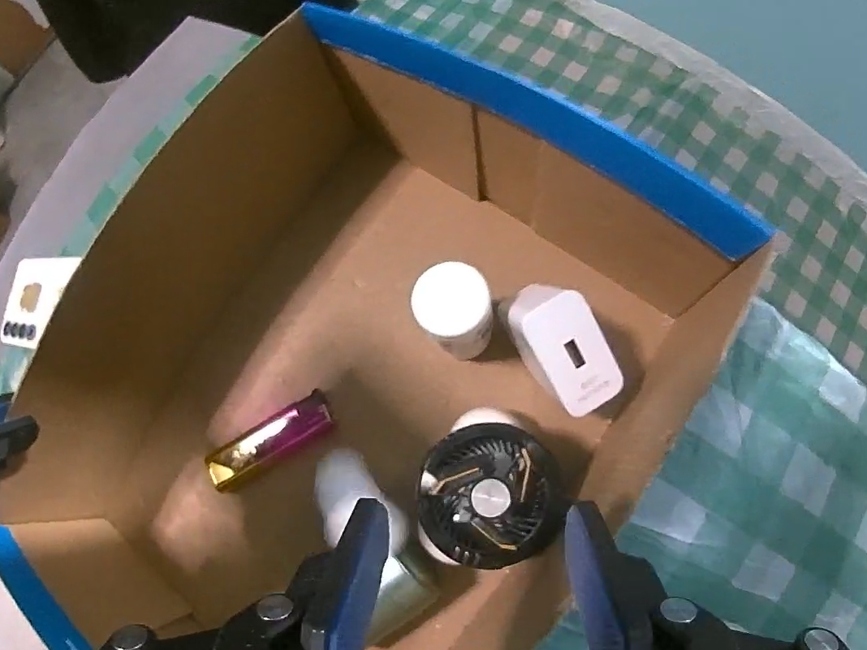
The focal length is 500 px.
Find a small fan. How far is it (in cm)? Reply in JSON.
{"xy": [493, 502], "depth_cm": 18.6}
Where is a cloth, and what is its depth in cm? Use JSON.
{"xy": [791, 510], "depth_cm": 22.9}
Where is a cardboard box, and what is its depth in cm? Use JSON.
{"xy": [250, 275], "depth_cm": 26.5}
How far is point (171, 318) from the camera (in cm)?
22.9
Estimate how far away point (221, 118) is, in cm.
17.9
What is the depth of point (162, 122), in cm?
29.5
